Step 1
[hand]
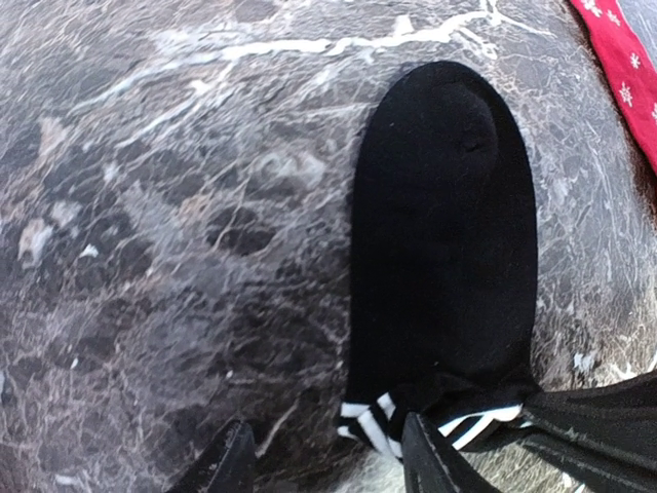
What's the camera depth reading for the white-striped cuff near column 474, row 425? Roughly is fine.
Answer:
97 mm
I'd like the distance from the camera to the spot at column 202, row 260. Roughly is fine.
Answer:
99 mm
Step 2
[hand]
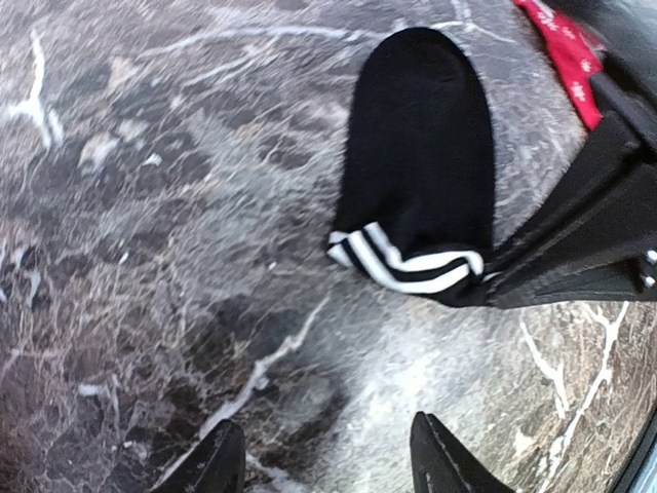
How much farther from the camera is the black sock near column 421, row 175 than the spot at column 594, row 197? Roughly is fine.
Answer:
53 mm
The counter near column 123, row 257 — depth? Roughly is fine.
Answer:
104 mm
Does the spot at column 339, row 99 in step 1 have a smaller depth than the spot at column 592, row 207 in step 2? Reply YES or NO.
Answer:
NO
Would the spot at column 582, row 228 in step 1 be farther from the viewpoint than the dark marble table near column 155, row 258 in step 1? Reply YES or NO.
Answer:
YES
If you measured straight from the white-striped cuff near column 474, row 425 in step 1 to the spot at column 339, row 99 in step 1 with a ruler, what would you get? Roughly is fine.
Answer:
117 mm
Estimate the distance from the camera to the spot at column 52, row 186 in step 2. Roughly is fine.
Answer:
100 mm
